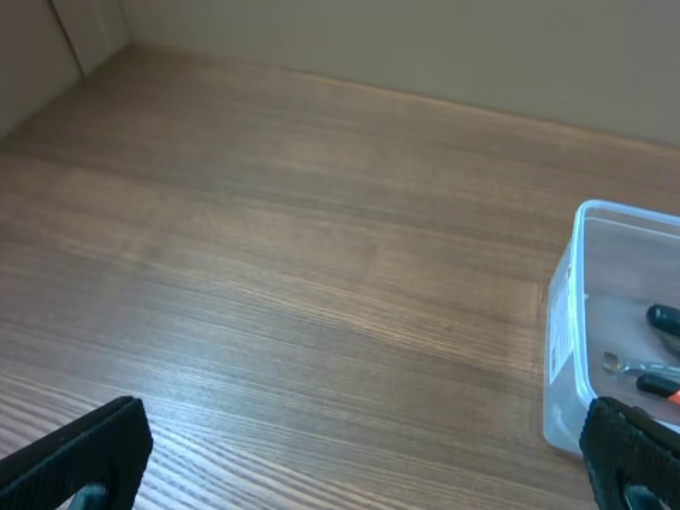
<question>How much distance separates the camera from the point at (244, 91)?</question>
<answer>About 63.4 centimeters.</answer>
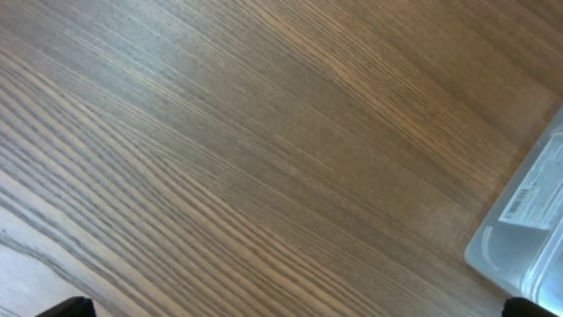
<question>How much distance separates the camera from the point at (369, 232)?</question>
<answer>About 32.2 centimeters.</answer>
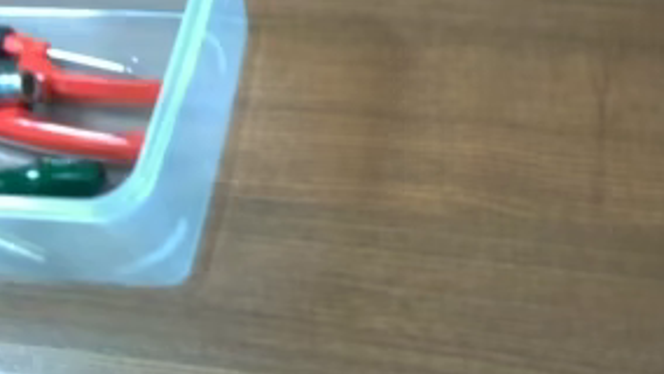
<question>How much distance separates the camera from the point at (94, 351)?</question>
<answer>About 34.1 centimeters.</answer>
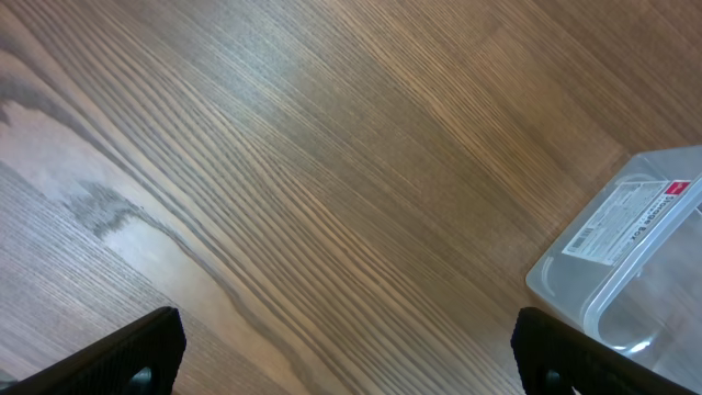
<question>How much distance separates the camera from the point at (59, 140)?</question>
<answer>About 29.3 centimeters.</answer>
